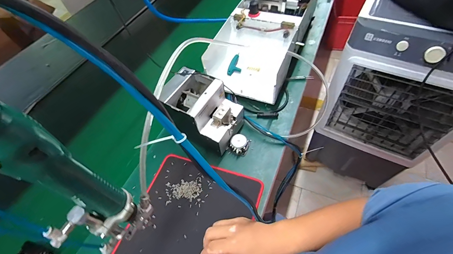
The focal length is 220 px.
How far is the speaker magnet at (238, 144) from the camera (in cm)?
58.7
